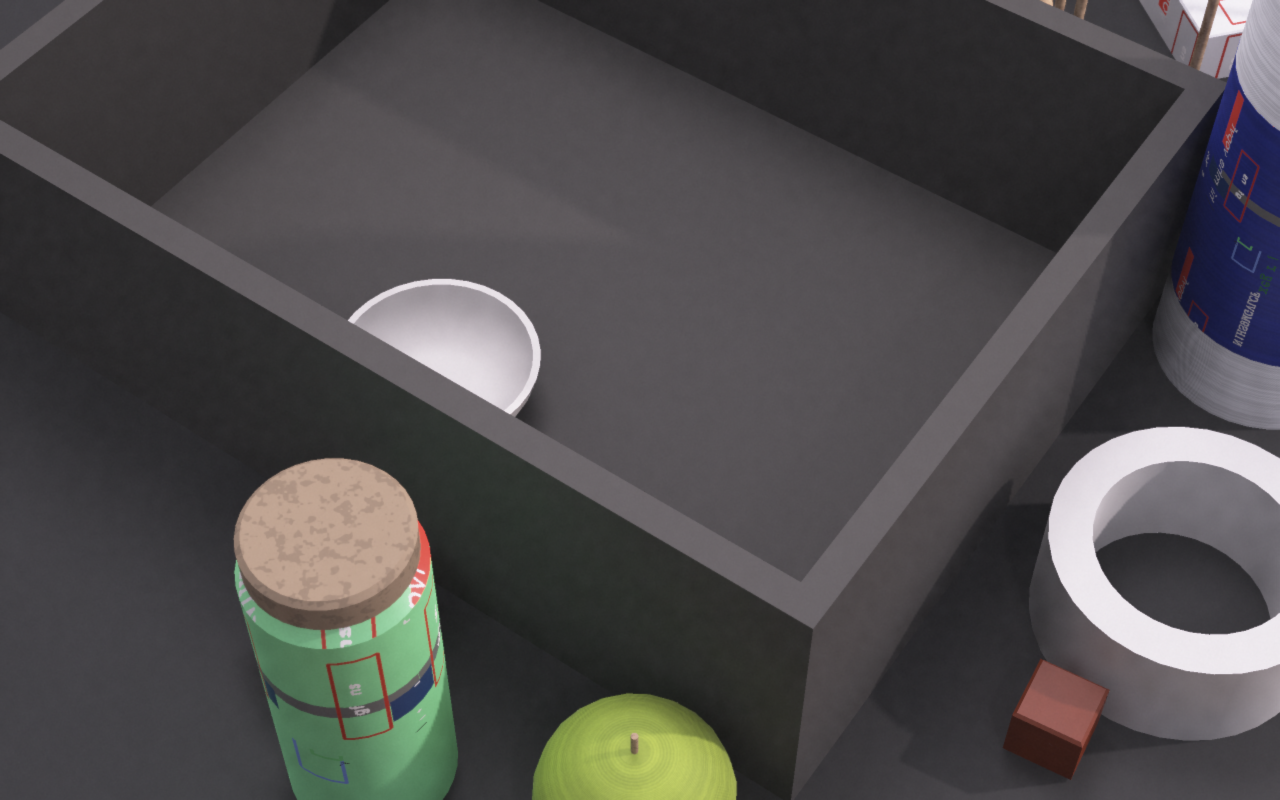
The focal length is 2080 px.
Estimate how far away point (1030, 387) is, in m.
0.759
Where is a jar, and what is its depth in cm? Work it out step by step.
Pixel: (347, 633)
Opposite edges: (253, 647), (439, 621)
Size in pixels = √((439 − 253)² + (647 − 621)²) = 188 px
True size ≈ 5.9 cm
Distance from the camera = focal length × true size / size in pixels = 2080 × 5.9 / 188 = 65.3 cm
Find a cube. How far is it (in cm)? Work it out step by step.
Pixel: (1055, 719)
Opposite edges: (1034, 762), (1075, 675)
Size in pixels = √((1075 − 1034)² + (762 − 675)²) = 96 px
True size ≈ 3.5 cm
Distance from the camera = focal length × true size / size in pixels = 2080 × 3.5 / 96 = 75.8 cm
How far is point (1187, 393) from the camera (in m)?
0.860
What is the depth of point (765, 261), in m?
0.903
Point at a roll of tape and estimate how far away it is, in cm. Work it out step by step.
Pixel: (1136, 648)
Opposite edges: (1154, 428), (1154, 735)
Size in pixels = 735 − 428 = 307 px
True size ≈ 11.6 cm
Distance from the camera = focal length × true size / size in pixels = 2080 × 11.6 / 307 = 78.6 cm
